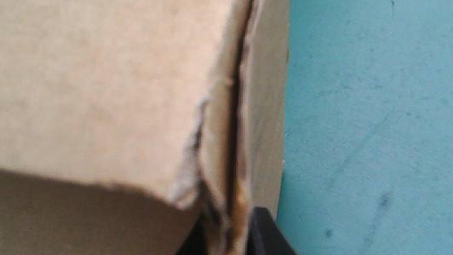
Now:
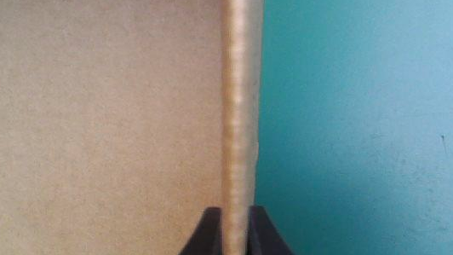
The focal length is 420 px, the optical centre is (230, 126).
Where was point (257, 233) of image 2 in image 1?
on the gripper
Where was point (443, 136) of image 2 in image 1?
[395, 0]
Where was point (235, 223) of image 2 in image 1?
moved
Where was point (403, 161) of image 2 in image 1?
[349, 20]
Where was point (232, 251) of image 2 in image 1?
moved
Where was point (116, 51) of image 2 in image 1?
out of view
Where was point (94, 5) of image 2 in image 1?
out of view
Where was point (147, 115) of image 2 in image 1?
out of view
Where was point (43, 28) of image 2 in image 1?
out of view
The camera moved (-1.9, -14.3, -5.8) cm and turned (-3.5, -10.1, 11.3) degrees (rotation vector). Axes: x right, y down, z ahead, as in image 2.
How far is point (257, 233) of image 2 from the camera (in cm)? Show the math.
In image 1: it moves with the camera, so can't triangulate
Depth by eye ≈ 10.1 cm
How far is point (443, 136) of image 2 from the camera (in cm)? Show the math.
In image 1: (395, 0)
Lens distortion: small
With the camera's turn undone = (395, 0) rotated by (3.5, 10.1, -11.3) degrees = (458, -82)
Parallax in y = -82 − 136 = -218 px
Pixels from centre = -82 − 126 = -208 px
Depth = (focal length × move down − pixels from centre × move ahead) / parallax = (420 × (-14.3) − (-208) × (-5.8)) / (-218) = (-6006 − 1206.4) / (-218) = -7212.4 / (-218) = 33.1 cm
